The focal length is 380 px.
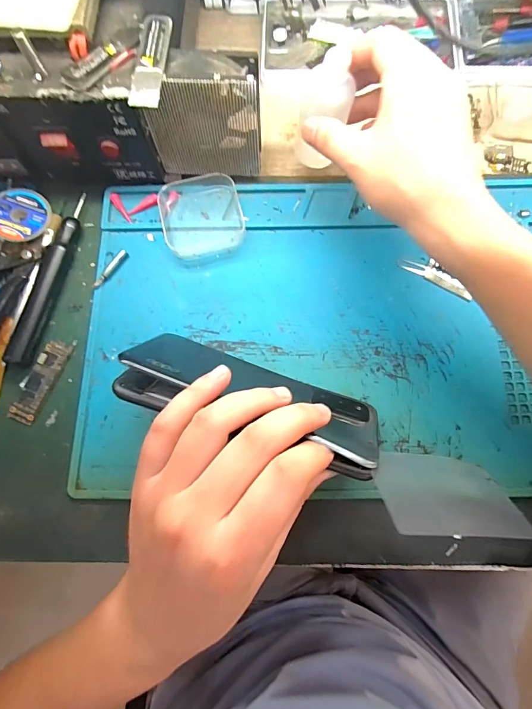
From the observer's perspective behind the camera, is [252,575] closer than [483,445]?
Yes

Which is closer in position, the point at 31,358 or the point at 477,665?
the point at 31,358

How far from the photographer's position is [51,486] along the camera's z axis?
0.875 ft

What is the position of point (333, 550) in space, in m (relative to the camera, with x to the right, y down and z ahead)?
(0.046, 0.133, 0.252)

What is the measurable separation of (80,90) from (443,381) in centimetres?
31.1

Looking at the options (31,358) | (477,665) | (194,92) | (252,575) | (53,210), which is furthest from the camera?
(477,665)

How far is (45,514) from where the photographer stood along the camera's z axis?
262 millimetres

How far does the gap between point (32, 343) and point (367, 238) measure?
0.271m

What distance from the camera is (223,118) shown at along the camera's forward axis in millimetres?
272

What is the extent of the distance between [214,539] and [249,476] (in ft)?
0.096

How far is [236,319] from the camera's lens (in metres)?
0.292

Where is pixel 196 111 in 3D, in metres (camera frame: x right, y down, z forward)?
(-0.048, -0.170, 0.266)

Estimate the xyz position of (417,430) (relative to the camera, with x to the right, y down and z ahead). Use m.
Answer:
(0.108, 0.054, 0.264)

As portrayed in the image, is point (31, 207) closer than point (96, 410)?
No

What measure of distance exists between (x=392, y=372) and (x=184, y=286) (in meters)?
0.173

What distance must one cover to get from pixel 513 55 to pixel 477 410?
341 millimetres

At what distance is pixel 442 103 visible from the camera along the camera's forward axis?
0.702 ft

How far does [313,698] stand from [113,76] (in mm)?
468

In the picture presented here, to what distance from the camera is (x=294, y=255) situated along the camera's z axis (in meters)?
0.305

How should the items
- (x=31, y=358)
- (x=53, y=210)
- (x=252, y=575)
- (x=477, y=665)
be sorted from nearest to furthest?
(x=252, y=575) < (x=31, y=358) < (x=53, y=210) < (x=477, y=665)

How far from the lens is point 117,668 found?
0.200 m

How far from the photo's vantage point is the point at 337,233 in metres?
0.307

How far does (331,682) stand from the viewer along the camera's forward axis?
304 mm
